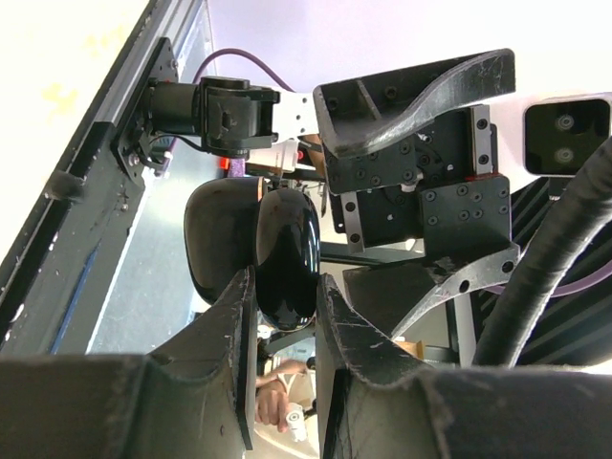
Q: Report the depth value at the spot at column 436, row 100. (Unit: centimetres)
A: 18.9 cm
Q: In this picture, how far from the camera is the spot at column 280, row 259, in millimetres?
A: 130 mm
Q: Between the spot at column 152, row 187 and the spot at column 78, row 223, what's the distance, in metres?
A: 0.175 m
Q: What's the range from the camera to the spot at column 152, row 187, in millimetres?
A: 538 mm
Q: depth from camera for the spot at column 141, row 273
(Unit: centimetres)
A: 53.1 cm
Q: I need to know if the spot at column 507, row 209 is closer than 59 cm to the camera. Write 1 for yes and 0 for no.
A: 1
